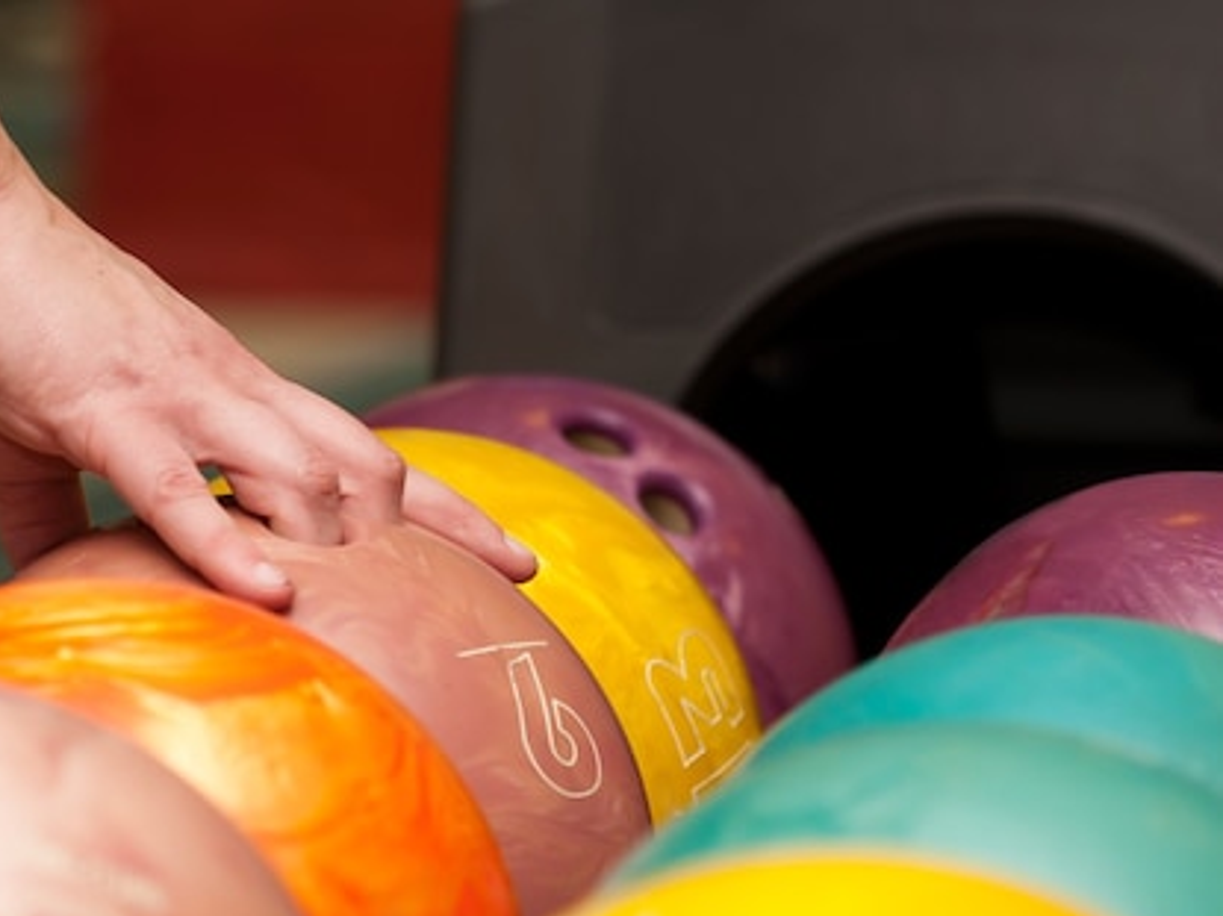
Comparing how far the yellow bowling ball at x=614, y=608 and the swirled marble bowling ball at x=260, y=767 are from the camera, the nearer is the swirled marble bowling ball.
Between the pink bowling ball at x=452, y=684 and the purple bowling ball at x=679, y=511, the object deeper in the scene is the purple bowling ball.
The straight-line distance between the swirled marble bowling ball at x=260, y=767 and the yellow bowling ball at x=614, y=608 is 28.4 cm.
